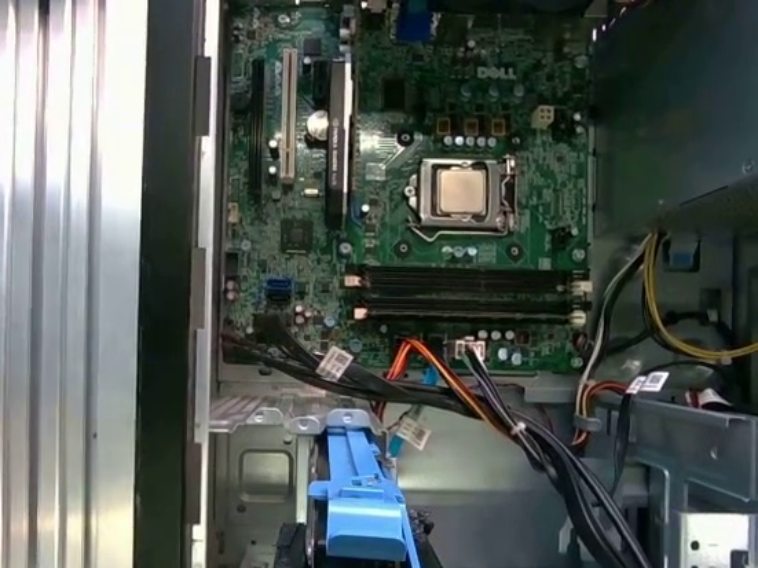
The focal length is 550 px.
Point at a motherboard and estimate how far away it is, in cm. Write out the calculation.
Pixel: (407, 150)
Edges: (225, 183), (588, 193)
Apparent span = √((588 − 225)² + (193 − 183)²) = 363 px
True span ≈ 24.6 cm
Distance from the camera = focal length × true span ÷ apparent span = 550 × 24.6 ÷ 363 = 37.3 cm
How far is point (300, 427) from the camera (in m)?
0.222
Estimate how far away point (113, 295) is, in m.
0.382
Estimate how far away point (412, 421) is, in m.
0.326
